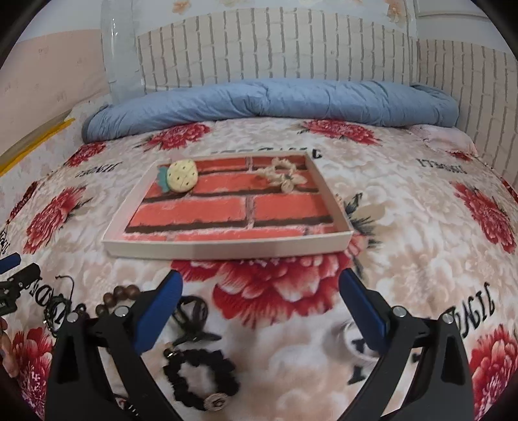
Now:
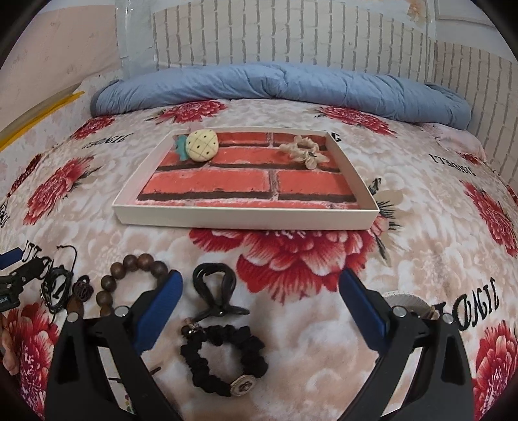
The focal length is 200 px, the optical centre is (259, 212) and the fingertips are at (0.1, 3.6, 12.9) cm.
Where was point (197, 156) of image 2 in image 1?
[178, 187]
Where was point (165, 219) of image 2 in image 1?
[149, 252]
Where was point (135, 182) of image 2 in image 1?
[123, 215]
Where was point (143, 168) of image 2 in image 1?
[129, 200]
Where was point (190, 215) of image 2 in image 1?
[171, 248]
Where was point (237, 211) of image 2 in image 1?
[213, 243]
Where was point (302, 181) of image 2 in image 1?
[278, 206]
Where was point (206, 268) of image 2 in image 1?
[184, 298]
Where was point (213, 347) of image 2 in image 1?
[191, 368]
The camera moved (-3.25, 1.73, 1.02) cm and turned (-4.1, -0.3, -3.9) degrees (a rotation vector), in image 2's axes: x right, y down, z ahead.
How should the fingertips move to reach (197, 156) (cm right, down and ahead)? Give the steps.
Match in image 1: (178, 187)
Lens distortion: too large to triangulate
Estimated depth ≈ 30.9 cm
Right of the camera ≈ -10.1 cm
Down from the camera ≈ -9.2 cm
From the fingertips = (right, down, depth) - fingertips = (-10.1, -9.2, 30.9) - (0.1, 3.6, 12.9) = (-10.2, -12.8, 18.0) cm
Between the fingers? no
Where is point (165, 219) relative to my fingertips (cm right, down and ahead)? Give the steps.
Match in image 1: (149, 252)
Lens distortion: too large to triangulate
Estimated depth ≈ 21.4 cm
Right of the camera ≈ -10.9 cm
Down from the camera ≈ 0.8 cm
From the fingertips = (right, down, depth) - fingertips = (-10.9, 0.8, 21.4) - (0.1, 3.6, 12.9) = (-11.0, -2.8, 8.5) cm
Between the fingers? no
